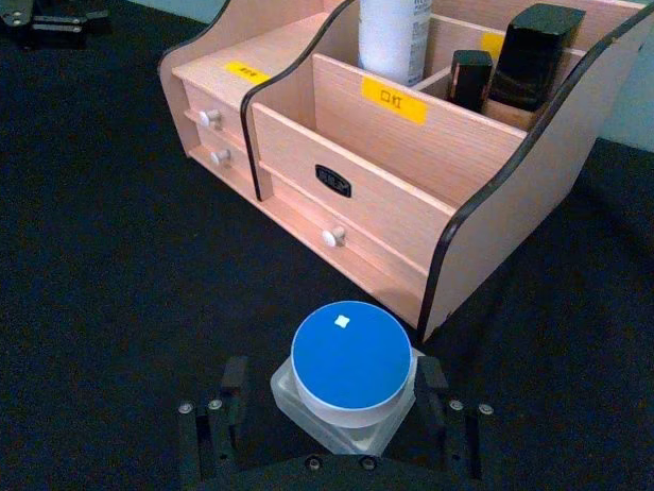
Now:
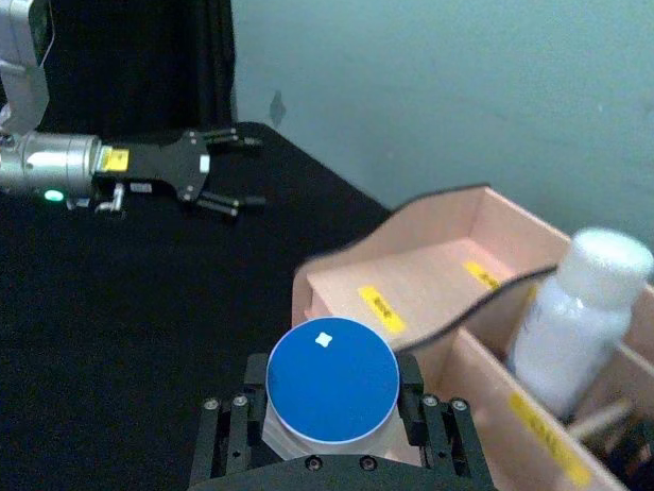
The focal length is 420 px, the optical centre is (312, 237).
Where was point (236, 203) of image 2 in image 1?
[76, 20]
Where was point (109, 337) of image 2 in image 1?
out of view
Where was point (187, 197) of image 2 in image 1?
[17, 22]
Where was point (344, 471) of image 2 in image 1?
on the gripper
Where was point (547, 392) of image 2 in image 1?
[390, 71]
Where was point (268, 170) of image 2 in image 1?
[123, 34]
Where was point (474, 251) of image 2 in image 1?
hidden
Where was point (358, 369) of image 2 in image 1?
moved
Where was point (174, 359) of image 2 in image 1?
[74, 197]
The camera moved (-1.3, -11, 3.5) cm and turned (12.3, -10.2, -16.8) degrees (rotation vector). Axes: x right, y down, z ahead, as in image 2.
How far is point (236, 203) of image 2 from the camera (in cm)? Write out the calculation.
Match in image 1: (76, 20)
Lens distortion: small
Without the rotation = (76, 20) rotated by (-12.3, 10.2, 16.8) degrees = (230, 94)
Shift in y = 94 - 203 = -109 px
Pixels from centre = 94 - 237 = -143 px
Depth = (focal length * move down - pixels from centre * move ahead) / shift = (420 * (-11) - (-143) * 3.5) / (-109) = (-4620 - (-500.5)) / (-109) = -4119.5 / (-109) = 37.8 cm
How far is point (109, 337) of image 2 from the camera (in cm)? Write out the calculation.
Match in image 1: out of view, so can't triangulate
Depth by eye ~ 38.3 cm
